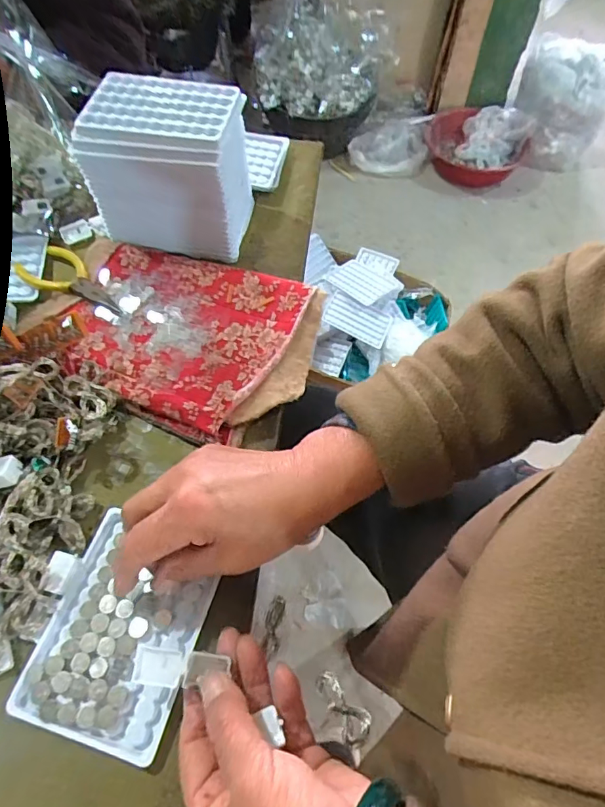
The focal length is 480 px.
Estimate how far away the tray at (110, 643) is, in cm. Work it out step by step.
Endpoints: (120, 510), (16, 719)
Real span ≈ 14.8 cm
Span in pixels = √((120 - 16)² + (719 - 510)²) = 233 px
Depth = focal length × real span / span in pixels = 480 × 14.8 / 233 = 30.5 cm
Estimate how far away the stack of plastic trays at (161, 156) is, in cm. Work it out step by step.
Endpoints: (161, 78), (161, 251)
Real span ≈ 16.1 cm
Span in pixels = 251 - 78 = 173 px
Depth = focal length × real span / span in pixels = 480 × 16.1 / 173 = 44.7 cm
